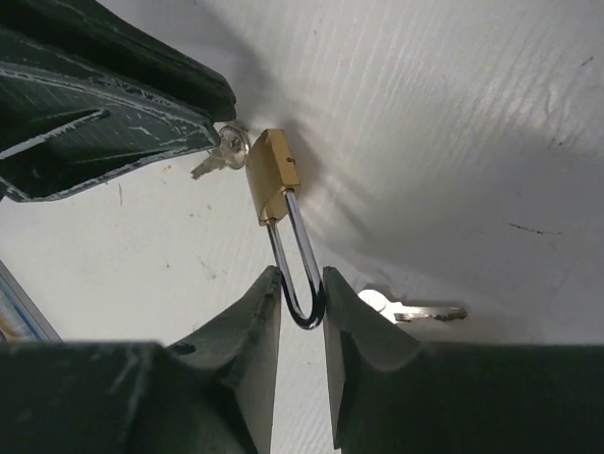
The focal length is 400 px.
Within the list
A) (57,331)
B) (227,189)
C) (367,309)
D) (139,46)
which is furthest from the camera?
(57,331)

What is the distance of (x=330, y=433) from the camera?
195 mm

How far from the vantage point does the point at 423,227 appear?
0.14 m

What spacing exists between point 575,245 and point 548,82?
45 mm

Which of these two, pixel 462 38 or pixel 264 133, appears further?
pixel 264 133

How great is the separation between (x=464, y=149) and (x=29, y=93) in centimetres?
13.7

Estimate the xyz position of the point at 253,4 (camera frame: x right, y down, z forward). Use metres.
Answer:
(-0.019, -0.086, 0.152)

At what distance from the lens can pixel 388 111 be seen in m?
0.13

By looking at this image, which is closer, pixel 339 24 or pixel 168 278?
pixel 339 24

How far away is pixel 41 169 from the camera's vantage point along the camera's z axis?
0.15 meters

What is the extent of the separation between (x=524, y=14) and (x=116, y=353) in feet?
0.40

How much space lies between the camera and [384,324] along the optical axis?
0.296 ft

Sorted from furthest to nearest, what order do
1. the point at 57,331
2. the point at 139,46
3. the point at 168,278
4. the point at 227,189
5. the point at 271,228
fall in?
the point at 57,331 → the point at 168,278 → the point at 227,189 → the point at 271,228 → the point at 139,46

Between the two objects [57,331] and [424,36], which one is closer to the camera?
[424,36]

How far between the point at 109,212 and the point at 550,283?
0.846 feet

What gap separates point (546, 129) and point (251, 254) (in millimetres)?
133

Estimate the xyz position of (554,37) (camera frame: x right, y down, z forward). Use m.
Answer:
(0.065, -0.048, 0.100)

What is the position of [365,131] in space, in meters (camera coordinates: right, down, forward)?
(0.022, -0.034, 0.139)

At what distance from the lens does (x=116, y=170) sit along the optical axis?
0.15 metres

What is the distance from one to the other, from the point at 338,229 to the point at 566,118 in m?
0.08

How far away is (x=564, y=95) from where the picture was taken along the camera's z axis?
10.2 centimetres

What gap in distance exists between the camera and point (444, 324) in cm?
14.1

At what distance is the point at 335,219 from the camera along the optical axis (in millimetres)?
157
